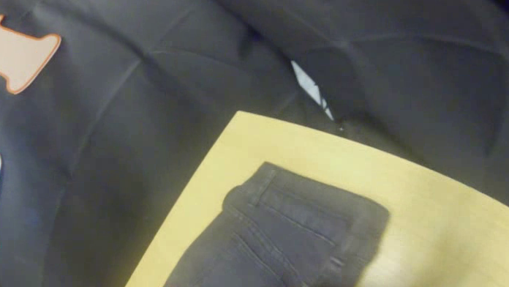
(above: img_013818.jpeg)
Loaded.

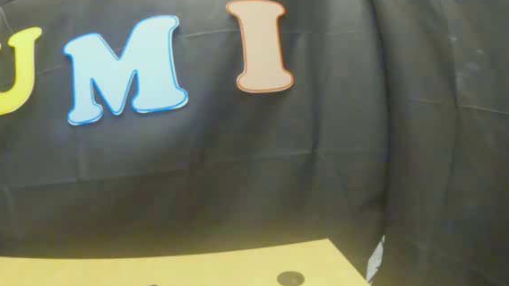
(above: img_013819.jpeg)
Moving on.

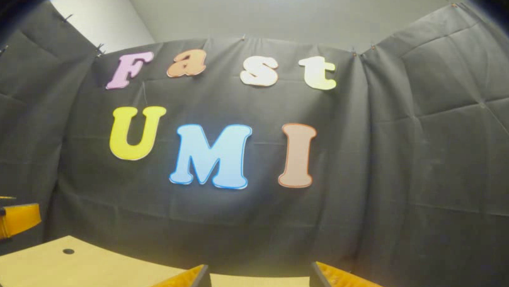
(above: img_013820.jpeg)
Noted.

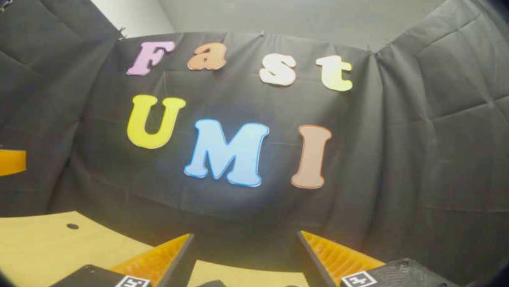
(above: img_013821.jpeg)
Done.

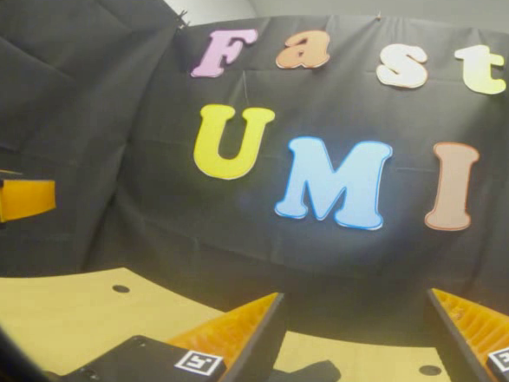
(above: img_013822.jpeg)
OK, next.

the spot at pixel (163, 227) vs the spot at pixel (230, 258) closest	the spot at pixel (230, 258)
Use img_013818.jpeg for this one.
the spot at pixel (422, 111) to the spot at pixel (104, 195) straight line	0.755 m
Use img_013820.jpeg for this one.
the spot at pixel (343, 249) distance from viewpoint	0.736 m
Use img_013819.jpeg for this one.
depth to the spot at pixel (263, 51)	0.732 m
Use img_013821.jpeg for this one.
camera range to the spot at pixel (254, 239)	0.720 m
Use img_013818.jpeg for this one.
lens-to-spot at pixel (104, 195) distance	0.409 m
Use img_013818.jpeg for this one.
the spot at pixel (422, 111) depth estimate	0.443 m
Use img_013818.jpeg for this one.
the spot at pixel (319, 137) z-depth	0.294 m
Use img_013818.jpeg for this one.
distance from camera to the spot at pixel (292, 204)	0.242 m
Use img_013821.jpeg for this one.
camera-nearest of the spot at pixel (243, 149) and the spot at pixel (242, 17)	the spot at pixel (243, 149)
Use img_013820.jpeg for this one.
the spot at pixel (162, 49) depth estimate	1.096 m
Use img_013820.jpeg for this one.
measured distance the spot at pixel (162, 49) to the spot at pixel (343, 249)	1.680 m
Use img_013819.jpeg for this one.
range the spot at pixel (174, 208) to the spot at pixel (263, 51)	0.527 m
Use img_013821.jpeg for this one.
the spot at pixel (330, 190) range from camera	0.808 m
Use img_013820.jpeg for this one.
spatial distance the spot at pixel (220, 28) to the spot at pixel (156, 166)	1.993 m
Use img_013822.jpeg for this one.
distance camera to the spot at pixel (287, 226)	0.827 m
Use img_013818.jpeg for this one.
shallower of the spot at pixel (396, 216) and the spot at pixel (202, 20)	the spot at pixel (396, 216)
